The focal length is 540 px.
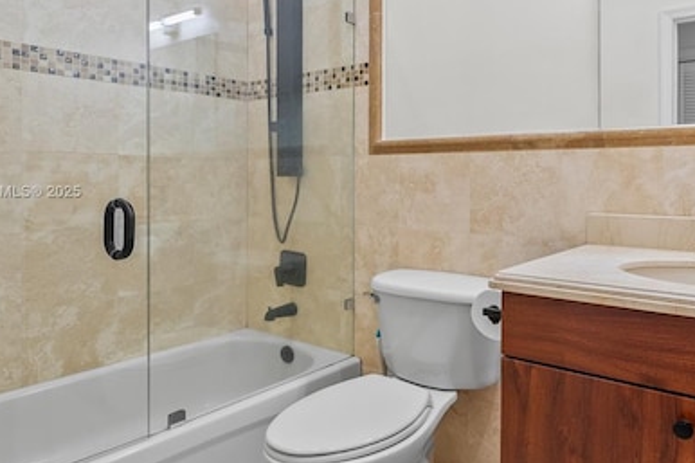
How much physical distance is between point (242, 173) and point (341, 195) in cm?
40

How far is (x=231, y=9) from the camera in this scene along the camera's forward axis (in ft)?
6.90

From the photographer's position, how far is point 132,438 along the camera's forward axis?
1.72 m

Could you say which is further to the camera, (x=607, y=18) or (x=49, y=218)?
(x=49, y=218)

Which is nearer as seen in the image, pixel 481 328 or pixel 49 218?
pixel 481 328

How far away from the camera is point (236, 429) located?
1850mm

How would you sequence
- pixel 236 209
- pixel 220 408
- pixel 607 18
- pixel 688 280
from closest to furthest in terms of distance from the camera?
pixel 688 280
pixel 607 18
pixel 220 408
pixel 236 209

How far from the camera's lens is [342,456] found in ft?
4.40

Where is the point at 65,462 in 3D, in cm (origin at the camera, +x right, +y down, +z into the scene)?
(-76, 63, 169)

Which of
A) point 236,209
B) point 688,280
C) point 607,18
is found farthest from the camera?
point 236,209

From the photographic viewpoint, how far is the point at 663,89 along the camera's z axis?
1348 millimetres

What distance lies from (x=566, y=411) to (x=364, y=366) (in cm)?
125

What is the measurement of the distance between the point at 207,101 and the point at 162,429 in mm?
1155

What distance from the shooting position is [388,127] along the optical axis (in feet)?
6.60

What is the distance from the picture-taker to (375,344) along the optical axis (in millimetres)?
2142

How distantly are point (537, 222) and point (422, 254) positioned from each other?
0.46 metres

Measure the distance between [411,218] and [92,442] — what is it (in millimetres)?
1256

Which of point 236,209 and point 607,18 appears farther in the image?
point 236,209

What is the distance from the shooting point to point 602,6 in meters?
1.45

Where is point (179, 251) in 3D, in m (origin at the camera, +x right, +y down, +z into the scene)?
(-0.61, 0.07, 2.15)

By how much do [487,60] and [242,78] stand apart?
98cm

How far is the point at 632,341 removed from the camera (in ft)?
2.97

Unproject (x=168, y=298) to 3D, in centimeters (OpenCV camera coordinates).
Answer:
(-64, 24, 214)
